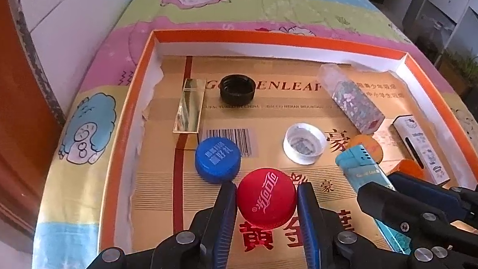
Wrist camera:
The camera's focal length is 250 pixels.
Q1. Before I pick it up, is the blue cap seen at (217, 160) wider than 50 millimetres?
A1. no

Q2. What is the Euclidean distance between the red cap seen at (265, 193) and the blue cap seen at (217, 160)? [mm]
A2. roughly 50 millimetres

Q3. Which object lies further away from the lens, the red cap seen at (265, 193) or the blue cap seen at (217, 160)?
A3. the blue cap

